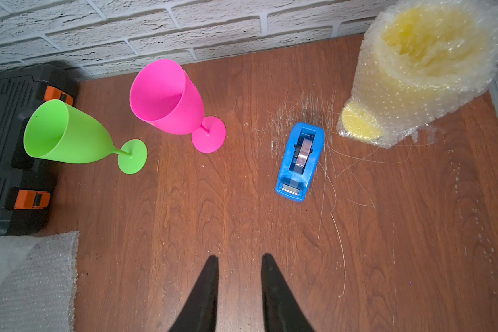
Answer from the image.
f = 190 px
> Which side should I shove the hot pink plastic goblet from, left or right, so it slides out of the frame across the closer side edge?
Right
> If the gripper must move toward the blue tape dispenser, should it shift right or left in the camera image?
Right
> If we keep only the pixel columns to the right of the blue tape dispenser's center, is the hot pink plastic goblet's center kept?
No
